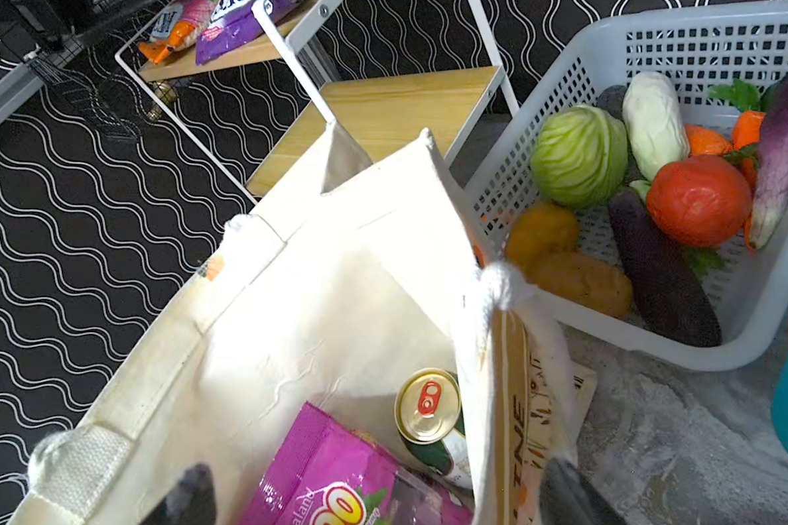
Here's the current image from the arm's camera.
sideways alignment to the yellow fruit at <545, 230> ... right: 16.9 centimeters
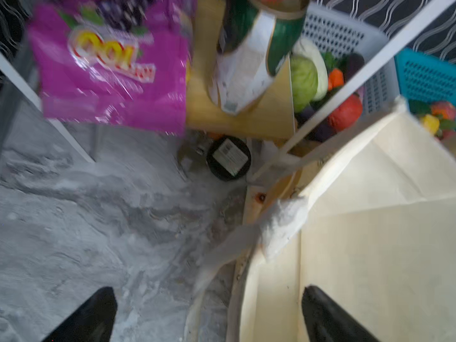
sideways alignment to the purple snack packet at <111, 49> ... left: 8.4 centimeters
